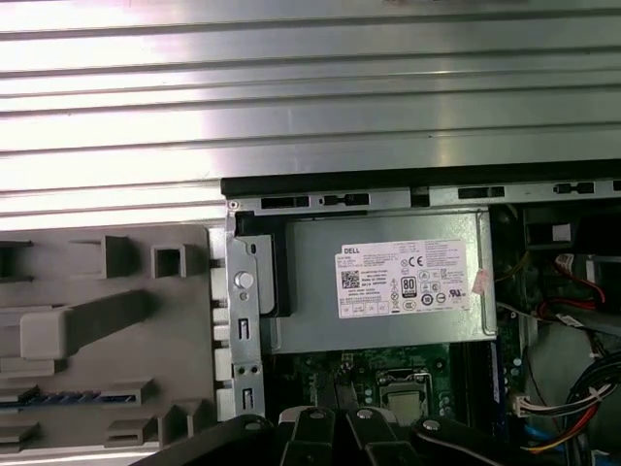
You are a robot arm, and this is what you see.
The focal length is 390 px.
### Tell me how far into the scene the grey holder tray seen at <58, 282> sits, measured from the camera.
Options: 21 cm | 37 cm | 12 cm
37 cm

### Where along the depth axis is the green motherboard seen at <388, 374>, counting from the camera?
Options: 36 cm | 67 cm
36 cm

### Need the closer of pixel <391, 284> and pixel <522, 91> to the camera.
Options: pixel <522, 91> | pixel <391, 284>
pixel <391, 284>

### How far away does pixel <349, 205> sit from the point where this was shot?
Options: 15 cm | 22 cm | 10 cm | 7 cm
22 cm

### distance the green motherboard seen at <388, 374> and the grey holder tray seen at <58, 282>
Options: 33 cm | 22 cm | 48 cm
33 cm

